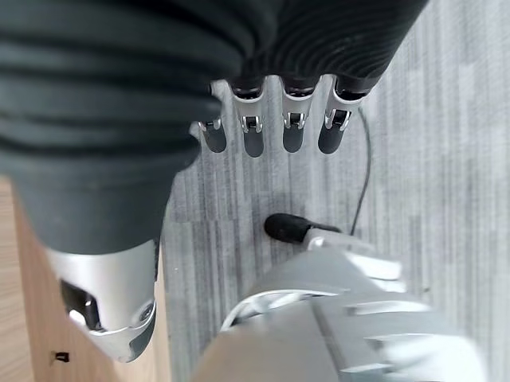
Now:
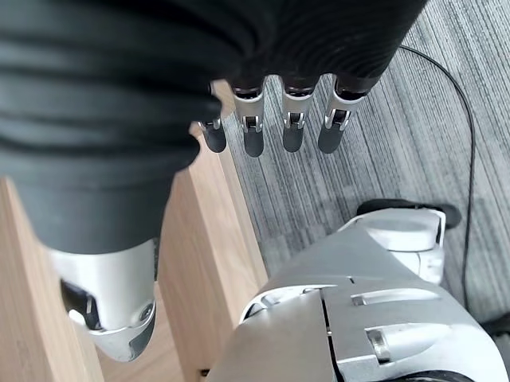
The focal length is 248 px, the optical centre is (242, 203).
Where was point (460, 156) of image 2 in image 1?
[354, 191]
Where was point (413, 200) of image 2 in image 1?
[312, 219]
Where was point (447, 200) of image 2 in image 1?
[336, 225]
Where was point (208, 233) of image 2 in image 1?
hidden
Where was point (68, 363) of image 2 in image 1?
out of view
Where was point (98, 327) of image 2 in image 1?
on the gripper
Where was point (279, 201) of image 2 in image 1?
[195, 188]
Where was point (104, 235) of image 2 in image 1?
on the gripper
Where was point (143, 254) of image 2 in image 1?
on the gripper
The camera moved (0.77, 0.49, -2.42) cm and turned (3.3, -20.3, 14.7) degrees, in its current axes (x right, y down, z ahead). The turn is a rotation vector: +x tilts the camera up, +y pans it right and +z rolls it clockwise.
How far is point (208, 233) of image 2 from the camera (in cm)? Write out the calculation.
Match in image 1: hidden, so can't triangulate
Depth by eye ≈ 68.9 cm
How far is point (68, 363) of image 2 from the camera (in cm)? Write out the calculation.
Match in image 1: out of view, so can't triangulate
Depth by eye ≈ 33.7 cm
